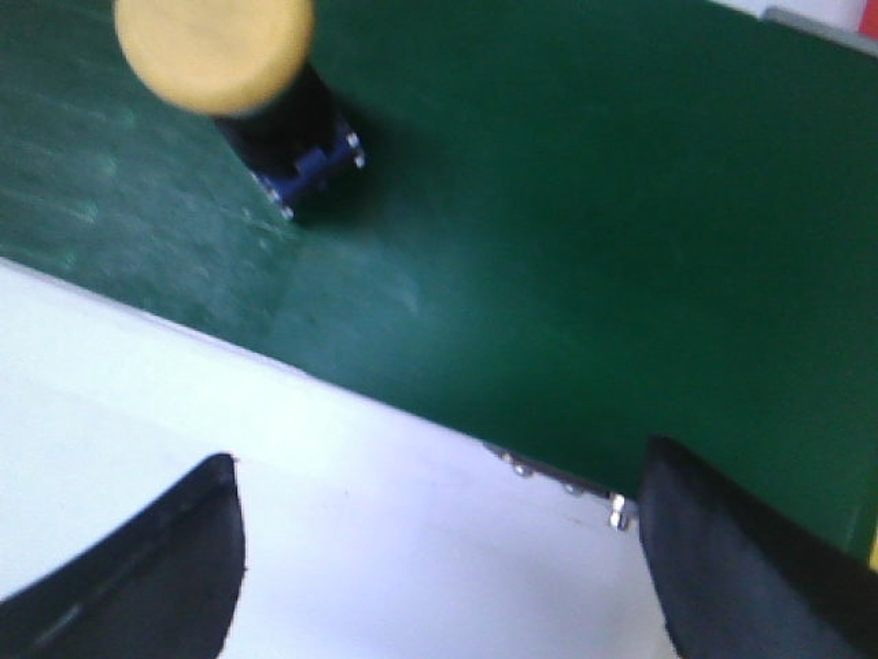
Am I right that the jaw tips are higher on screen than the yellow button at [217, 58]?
No.
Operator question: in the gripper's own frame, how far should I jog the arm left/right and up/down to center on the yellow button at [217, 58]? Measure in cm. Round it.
Left: 4 cm / up: 7 cm.
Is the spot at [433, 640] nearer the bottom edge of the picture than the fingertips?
Yes.
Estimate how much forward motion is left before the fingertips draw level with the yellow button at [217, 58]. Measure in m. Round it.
0.04 m.
